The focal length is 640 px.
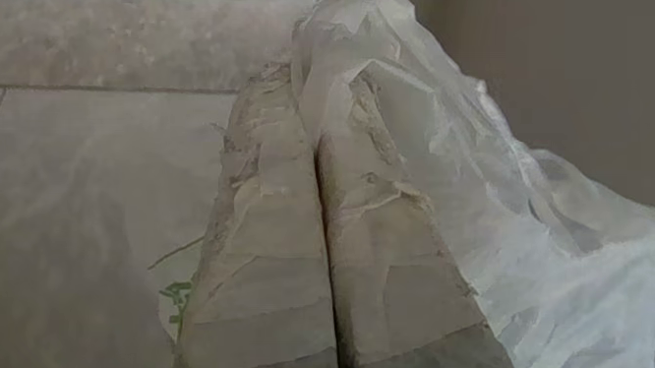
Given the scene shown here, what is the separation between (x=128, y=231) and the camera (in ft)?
2.80

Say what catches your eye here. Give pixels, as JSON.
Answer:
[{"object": "trash bag", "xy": [506, 235]}]

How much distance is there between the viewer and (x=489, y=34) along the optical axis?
2.212 feet

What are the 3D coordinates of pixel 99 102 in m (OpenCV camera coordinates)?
(-0.369, -0.129, 0.983)

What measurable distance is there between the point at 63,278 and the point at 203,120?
1.042 feet

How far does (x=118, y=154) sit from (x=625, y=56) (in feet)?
2.34

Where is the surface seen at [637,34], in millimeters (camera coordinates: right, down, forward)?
(189, -93, 408)

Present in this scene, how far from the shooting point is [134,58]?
1.05 metres

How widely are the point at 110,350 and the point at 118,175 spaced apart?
262mm

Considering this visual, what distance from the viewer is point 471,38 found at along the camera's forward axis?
0.73 metres

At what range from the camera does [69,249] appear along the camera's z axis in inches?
32.77

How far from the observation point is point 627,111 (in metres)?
0.42

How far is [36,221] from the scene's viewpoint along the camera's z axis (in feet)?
2.80

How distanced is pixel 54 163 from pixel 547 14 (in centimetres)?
70.6

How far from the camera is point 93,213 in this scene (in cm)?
86.5
